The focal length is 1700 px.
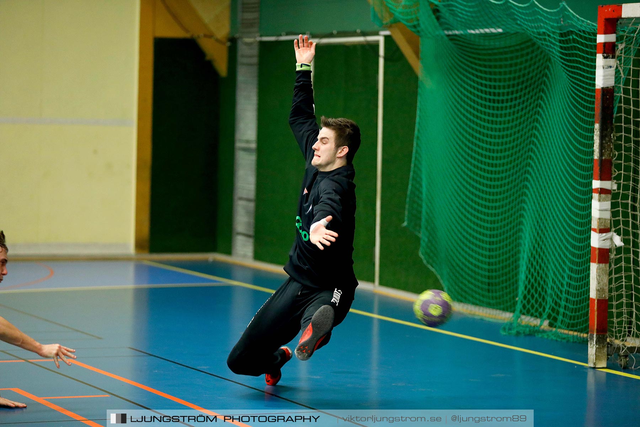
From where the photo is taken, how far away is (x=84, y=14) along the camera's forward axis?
29.3 meters

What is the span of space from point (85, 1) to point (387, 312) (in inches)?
411

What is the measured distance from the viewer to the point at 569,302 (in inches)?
745

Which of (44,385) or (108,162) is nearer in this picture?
(44,385)

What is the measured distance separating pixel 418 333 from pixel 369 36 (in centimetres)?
716

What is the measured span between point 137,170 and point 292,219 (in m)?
3.64

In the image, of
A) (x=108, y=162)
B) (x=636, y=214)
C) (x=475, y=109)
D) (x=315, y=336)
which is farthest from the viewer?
(x=108, y=162)

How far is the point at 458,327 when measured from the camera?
19.7 meters

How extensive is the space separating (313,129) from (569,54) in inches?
244

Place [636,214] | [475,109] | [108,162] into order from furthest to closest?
[108,162] → [475,109] → [636,214]

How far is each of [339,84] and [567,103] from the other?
25.4 ft

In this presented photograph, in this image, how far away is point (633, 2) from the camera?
56.4 ft

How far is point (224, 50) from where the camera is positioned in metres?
30.6

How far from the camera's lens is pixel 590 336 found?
1595 centimetres

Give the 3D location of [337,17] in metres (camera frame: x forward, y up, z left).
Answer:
(26.21, 3.02, -0.28)

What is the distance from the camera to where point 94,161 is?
29.8 meters

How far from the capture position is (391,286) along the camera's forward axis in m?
24.2

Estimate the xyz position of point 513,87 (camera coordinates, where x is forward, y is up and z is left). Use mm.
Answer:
(20396, 1517, -2319)

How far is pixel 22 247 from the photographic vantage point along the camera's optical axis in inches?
1146

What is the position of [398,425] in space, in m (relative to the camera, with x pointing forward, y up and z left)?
(12.03, -1.50, -0.55)

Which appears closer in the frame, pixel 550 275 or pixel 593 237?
pixel 593 237

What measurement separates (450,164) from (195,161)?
10.3 m

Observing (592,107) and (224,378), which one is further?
(592,107)
